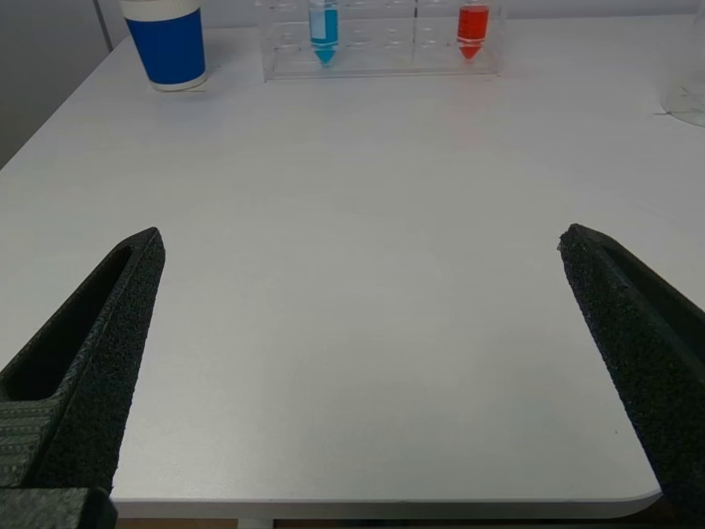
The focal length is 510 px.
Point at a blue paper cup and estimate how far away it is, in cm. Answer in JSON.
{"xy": [161, 2], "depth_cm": 44.8}
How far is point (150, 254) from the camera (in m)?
0.112
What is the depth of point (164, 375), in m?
0.259
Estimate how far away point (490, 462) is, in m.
0.217
